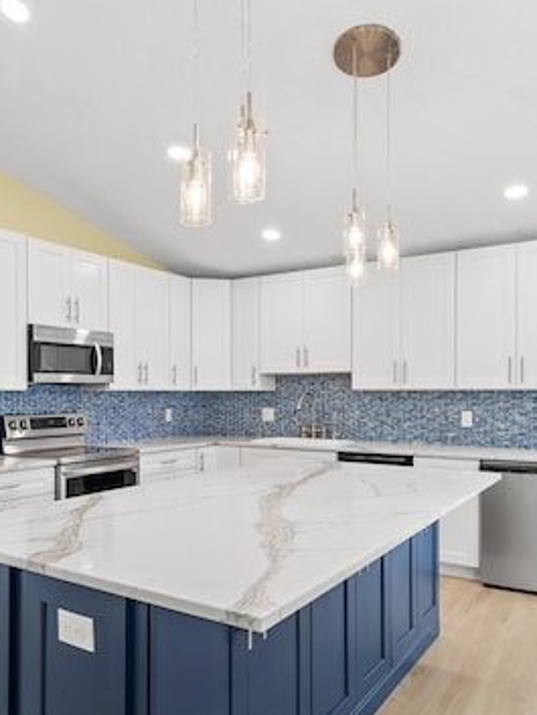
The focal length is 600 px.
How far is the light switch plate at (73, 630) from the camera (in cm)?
146.6
